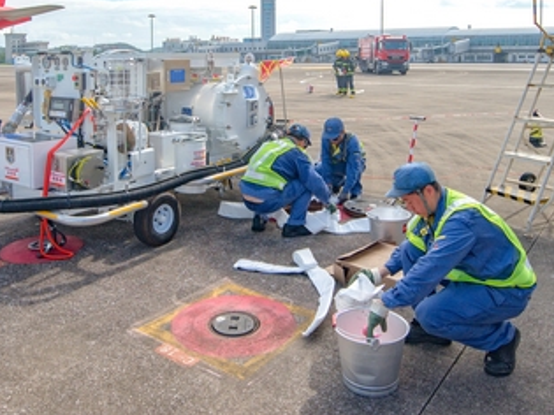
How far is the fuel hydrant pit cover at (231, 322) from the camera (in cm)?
437.5
